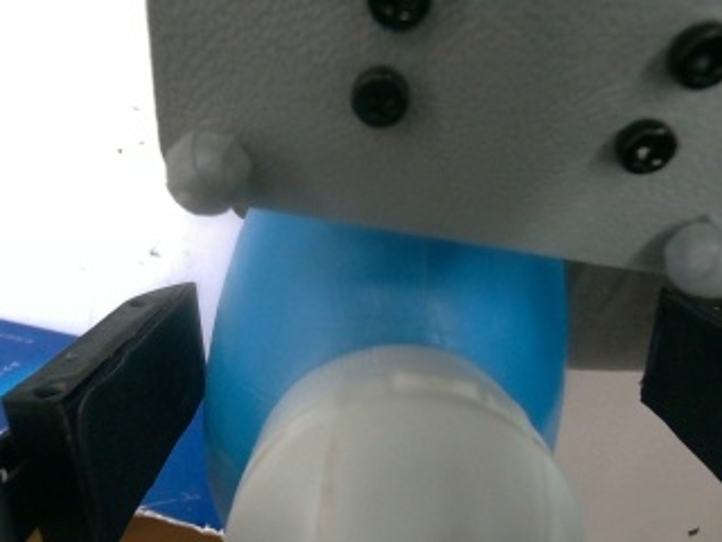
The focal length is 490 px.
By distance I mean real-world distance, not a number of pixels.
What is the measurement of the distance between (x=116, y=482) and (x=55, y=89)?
14.39 inches

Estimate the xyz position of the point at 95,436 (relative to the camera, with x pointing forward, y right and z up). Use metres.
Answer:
(0.064, -0.035, -0.022)

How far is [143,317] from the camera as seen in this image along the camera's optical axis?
0.08 meters

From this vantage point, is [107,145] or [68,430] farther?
[107,145]

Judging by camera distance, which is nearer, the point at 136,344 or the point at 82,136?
the point at 136,344

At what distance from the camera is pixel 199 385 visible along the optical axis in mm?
101

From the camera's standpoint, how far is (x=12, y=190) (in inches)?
14.27

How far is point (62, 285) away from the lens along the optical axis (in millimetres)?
377

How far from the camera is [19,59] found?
343 millimetres

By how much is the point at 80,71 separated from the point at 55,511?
362mm

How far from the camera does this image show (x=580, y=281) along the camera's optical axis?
0.50 meters

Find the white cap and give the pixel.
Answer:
(402,450)

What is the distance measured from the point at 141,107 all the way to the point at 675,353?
36.0 centimetres

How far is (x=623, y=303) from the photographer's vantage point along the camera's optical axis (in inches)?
19.11

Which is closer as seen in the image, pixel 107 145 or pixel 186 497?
pixel 186 497

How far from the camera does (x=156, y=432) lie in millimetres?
82

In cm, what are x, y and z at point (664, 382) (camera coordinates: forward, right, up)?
(9.0, 5.7, -2.1)

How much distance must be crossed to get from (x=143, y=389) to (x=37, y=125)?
359 mm
